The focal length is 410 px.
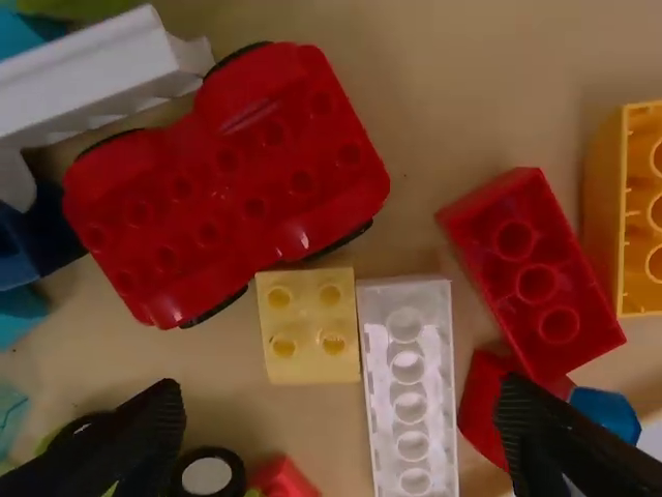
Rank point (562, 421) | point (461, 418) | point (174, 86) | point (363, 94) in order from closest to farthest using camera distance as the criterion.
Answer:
1. point (562, 421)
2. point (174, 86)
3. point (363, 94)
4. point (461, 418)

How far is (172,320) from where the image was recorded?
0.125 m

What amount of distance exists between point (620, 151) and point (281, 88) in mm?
100

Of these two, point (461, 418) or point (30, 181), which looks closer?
point (30, 181)

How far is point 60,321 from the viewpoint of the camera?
0.525ft

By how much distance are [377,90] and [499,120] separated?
0.043 meters

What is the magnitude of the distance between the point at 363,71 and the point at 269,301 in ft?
0.273

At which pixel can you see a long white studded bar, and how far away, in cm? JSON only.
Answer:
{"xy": [409, 383], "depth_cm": 14.1}

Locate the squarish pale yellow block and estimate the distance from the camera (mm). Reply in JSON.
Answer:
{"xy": [309, 326], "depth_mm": 133}

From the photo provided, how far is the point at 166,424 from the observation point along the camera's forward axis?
85 mm

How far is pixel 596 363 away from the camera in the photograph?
0.508 feet

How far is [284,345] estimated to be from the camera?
5.35 inches

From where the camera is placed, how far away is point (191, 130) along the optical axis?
0.122 meters

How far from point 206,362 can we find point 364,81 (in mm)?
122

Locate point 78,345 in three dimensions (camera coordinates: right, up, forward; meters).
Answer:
(-0.106, -0.038, 0.162)

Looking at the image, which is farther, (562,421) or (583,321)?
(583,321)

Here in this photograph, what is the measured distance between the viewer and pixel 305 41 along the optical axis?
135 mm

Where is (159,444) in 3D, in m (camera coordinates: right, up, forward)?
(-0.037, -0.039, 0.082)

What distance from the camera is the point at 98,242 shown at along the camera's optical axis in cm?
12.7
